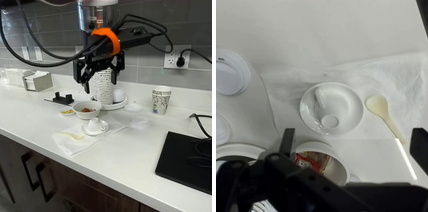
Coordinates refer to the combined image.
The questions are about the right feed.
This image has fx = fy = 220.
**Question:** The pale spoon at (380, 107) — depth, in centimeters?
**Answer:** 39.8 centimeters

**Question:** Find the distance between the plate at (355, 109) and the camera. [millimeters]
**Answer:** 400 millimeters

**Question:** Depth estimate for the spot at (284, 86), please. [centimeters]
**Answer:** 39.9 centimeters

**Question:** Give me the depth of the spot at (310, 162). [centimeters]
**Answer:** 46.6 centimeters

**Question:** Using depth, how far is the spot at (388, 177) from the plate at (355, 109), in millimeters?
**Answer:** 215 millimeters

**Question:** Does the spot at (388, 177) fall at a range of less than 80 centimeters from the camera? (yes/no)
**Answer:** yes

